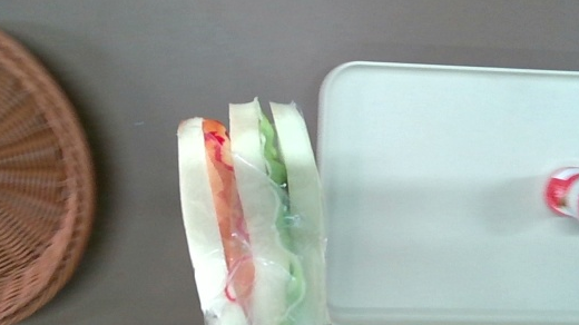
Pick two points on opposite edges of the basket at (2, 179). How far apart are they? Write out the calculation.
Physical size ≈ 23.6 cm
Edges: (18, 43), (18, 321)
Size in the image = 321 - 43 = 278 px
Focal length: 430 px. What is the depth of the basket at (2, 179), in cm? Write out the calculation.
Depth = focal length * physical size / size in the image = 430 * 23.6 / 278 = 36.5 cm
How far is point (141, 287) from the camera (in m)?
0.44
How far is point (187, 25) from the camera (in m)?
0.39
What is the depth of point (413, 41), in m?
0.40
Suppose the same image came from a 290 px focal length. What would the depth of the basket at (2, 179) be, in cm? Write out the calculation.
Depth = focal length * physical size / size in the image = 290 * 23.6 / 278 = 24.6 cm
